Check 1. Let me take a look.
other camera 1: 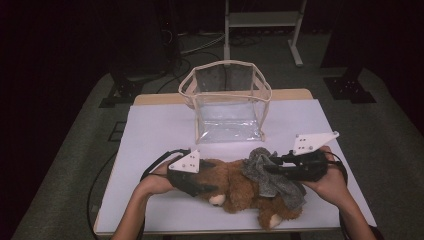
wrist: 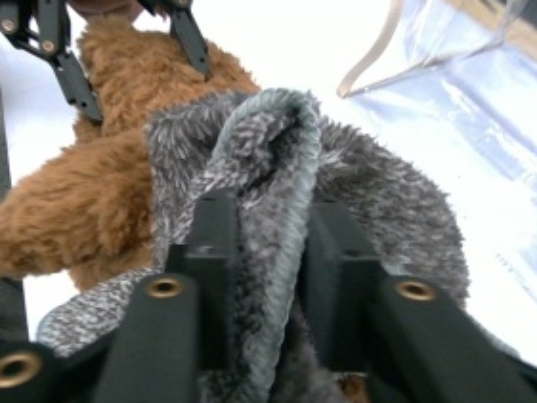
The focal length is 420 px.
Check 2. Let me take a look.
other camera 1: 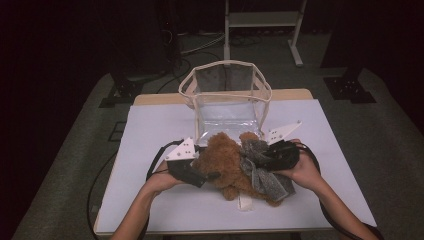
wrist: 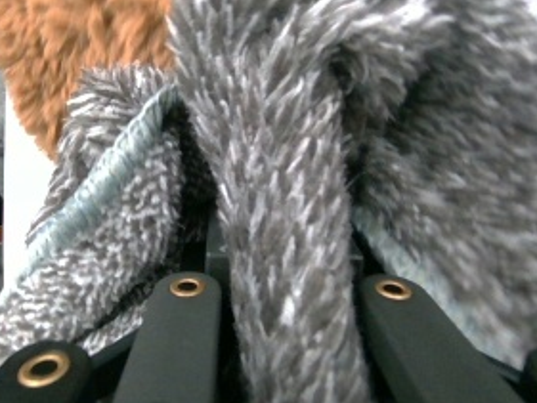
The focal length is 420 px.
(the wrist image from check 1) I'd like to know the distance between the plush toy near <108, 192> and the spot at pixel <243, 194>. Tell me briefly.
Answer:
About 0.078 m, straight-line.
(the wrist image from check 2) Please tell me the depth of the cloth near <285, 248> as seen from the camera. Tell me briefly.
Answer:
The depth is 0.070 m.
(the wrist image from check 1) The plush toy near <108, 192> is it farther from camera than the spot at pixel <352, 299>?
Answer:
yes
